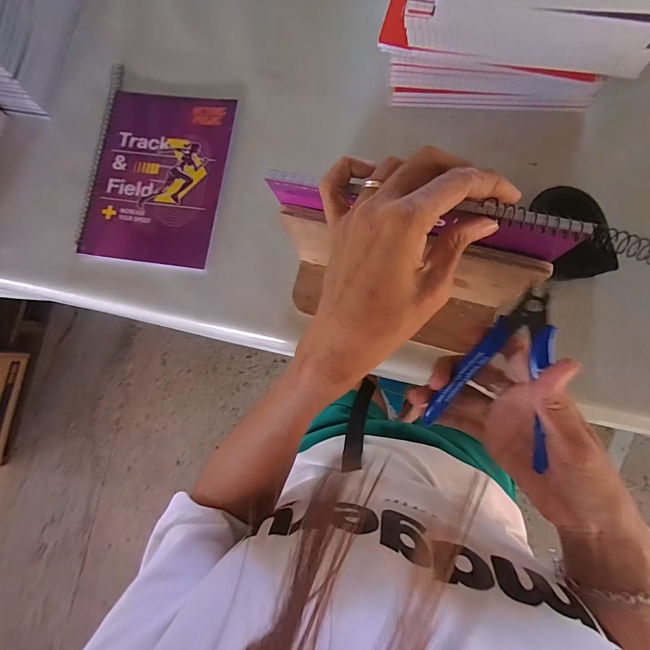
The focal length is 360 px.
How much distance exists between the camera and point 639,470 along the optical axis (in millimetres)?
987

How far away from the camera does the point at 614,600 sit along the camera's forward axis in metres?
0.24

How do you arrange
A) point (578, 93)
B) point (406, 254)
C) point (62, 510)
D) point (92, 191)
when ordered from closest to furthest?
point (406, 254) < point (578, 93) < point (92, 191) < point (62, 510)

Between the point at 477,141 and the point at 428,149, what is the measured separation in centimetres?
22.2

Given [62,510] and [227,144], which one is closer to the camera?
[227,144]

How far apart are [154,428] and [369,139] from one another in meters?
1.08

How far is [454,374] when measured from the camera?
0.826ft

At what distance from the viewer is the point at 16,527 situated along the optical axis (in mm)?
1096

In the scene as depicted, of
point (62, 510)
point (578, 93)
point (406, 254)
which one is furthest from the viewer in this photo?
point (62, 510)

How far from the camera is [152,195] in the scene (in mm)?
392

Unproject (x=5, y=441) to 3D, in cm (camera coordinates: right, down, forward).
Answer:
(-92.2, 33.5, 104.4)

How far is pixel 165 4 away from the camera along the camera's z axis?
413 mm

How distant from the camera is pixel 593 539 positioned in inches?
9.21

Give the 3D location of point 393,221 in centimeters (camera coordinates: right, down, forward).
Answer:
(3.4, -5.2, 18.2)

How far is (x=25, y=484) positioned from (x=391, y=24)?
1.45m

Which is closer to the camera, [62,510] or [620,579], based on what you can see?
[620,579]

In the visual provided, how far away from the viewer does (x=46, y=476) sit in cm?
109.0

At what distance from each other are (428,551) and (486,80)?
0.42 metres

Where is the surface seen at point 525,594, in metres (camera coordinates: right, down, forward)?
(0.126, 0.169, 0.227)

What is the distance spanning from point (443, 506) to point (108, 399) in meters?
1.13

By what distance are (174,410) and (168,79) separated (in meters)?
0.97

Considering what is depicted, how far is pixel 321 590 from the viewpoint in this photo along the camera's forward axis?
0.638 ft

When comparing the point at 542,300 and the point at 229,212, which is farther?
the point at 229,212
